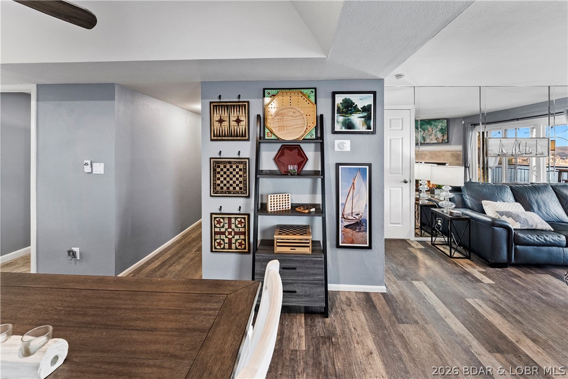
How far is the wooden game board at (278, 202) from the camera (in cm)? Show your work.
Edge pixels: (266, 202), (291, 202)
Real size ≈ 23.6 cm
Apparent size = 291 - 266 = 25 px
Focal length ≈ 220 px
Distance from the camera = focal length × real size / apparent size = 220 × 23.6 / 25 = 207.7 cm
